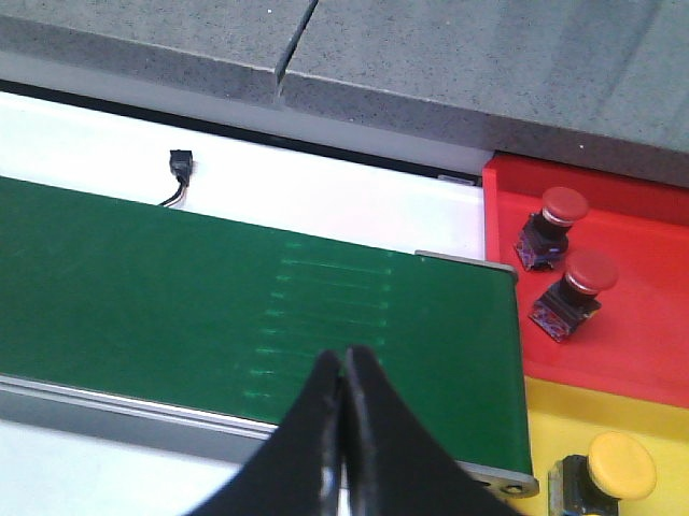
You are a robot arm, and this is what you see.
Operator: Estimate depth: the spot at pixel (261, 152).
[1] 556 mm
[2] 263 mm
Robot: 1
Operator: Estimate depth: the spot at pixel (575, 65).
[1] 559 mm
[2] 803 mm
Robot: 1
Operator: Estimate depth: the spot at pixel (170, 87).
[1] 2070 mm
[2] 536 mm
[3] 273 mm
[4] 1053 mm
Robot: 2
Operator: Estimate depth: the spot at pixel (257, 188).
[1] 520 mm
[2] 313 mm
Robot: 1
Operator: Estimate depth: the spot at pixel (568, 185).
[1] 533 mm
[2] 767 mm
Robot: 1
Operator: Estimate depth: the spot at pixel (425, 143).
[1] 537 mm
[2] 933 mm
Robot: 1
